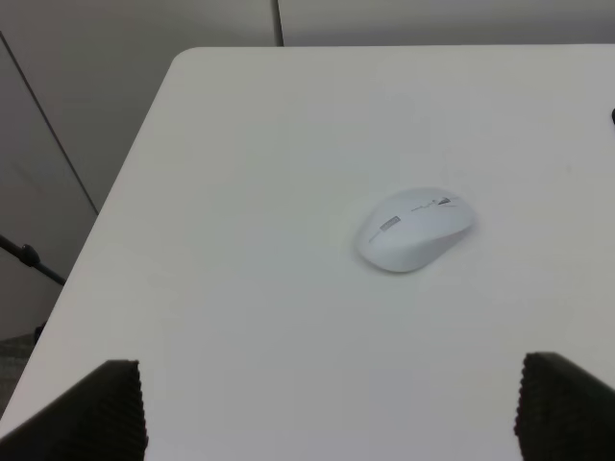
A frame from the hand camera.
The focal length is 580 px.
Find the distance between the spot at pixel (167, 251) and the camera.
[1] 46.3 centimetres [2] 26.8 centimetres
[1]
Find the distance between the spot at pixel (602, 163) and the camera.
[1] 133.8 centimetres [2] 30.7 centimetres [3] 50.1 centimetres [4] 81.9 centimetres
[3]
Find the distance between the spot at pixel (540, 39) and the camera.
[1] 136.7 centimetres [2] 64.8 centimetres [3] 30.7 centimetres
[2]
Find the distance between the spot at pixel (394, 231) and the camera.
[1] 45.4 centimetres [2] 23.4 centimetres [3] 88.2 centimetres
[1]
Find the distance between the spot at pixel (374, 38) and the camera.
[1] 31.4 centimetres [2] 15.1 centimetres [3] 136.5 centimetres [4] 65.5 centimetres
[4]
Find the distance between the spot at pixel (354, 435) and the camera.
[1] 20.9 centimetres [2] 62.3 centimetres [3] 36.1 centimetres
[3]
